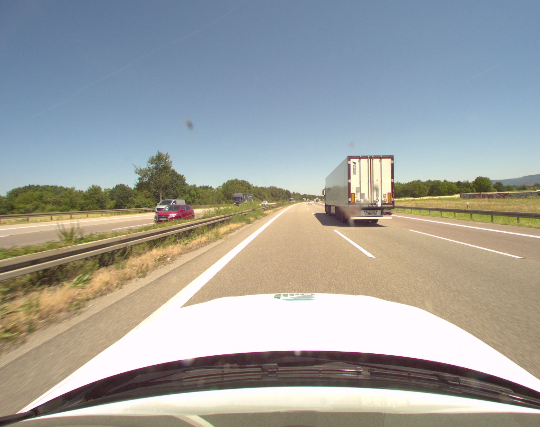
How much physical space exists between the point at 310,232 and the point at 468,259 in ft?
21.5

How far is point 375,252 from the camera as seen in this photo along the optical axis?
7020 mm

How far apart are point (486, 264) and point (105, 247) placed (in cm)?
864

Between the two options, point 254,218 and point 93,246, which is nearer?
point 93,246

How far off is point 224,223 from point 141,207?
3267 centimetres

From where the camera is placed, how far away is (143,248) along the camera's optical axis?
7.38 m

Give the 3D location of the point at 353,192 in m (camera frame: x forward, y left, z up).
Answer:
(12.85, -4.44, 1.11)

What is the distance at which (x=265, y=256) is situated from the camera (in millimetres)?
7056

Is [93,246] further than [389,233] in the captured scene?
No

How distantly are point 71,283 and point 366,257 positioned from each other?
20.7 feet

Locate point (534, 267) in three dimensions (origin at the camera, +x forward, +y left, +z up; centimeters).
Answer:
(508, -579, -116)

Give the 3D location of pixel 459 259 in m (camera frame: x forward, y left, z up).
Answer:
(5.99, -4.76, -1.13)

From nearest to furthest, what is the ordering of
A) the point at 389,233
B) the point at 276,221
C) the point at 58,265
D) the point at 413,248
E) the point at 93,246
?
the point at 58,265
the point at 93,246
the point at 413,248
the point at 389,233
the point at 276,221

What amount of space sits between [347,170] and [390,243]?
260 inches

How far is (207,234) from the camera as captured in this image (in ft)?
36.8

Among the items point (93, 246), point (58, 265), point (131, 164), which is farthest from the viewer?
point (131, 164)

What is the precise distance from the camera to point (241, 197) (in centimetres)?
7437

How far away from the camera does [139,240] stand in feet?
23.7

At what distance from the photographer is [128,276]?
5.42 m

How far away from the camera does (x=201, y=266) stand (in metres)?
6.05

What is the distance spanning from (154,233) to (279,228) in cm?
709

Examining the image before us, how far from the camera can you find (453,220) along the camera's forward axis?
17099 mm

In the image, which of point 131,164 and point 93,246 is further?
point 131,164
